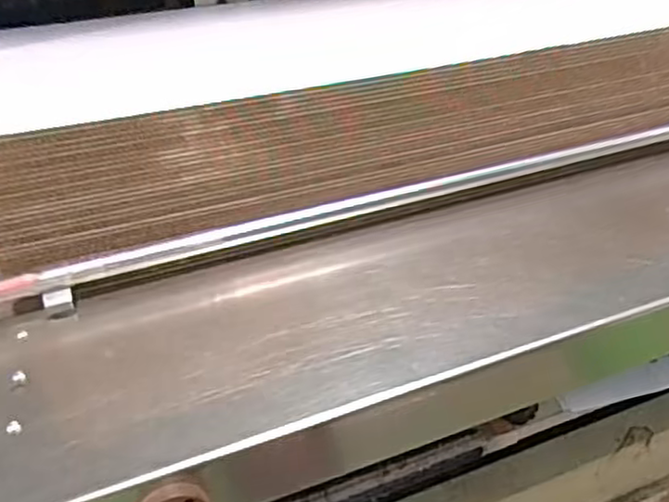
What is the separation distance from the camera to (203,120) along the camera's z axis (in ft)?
2.734

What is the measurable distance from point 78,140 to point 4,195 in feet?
0.341

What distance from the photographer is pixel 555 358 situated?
0.979 m

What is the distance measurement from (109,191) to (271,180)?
0.197 meters

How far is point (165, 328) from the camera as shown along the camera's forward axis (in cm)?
84.3

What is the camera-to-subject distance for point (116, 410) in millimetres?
711

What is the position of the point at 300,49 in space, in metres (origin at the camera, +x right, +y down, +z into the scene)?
(-0.057, -0.343, 1.135)

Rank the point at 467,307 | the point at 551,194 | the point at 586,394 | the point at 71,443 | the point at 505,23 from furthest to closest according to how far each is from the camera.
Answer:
the point at 505,23
the point at 551,194
the point at 586,394
the point at 467,307
the point at 71,443

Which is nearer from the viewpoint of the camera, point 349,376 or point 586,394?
point 349,376

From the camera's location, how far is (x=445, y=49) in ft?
3.796

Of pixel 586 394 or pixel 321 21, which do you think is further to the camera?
pixel 321 21

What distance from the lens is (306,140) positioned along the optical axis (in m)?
0.879

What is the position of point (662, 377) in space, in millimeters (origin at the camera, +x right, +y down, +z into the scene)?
(471, 182, 926)

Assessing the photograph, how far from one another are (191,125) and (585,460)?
0.966 m

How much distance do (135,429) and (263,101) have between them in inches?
16.22

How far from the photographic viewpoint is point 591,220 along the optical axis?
93.7 cm

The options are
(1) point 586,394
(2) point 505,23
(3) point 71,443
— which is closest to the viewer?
(3) point 71,443

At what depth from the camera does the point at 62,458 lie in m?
0.671

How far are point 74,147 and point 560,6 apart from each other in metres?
0.894

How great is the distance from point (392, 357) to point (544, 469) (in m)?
0.676

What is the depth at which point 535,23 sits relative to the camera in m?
1.177

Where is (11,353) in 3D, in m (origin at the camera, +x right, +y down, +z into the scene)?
(-0.368, 0.117, 0.810)

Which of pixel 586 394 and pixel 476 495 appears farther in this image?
pixel 476 495
